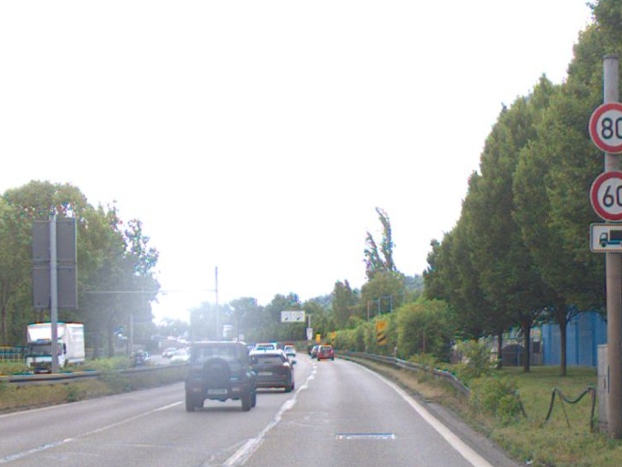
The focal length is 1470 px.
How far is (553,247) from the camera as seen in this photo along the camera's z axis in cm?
5366

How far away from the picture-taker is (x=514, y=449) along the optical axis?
22.9 m

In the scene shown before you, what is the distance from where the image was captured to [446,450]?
23073 mm

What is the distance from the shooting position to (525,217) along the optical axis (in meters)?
55.0

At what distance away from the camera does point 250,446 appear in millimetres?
24314

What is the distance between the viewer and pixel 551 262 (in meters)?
55.6

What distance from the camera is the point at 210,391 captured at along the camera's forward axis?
36153 millimetres

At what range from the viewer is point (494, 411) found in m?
29.5

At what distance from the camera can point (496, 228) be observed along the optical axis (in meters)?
65.9
